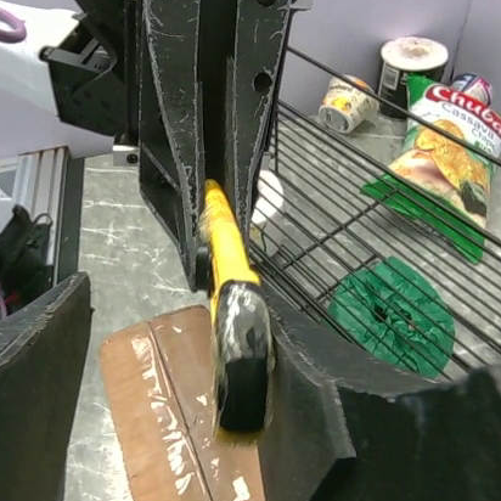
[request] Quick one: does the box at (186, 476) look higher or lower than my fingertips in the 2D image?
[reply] The box at (186, 476) is lower in the 2D image.
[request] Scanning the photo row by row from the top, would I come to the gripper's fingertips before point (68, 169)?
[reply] No.
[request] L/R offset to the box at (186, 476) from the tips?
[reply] Maybe 0.010 metres to the right.
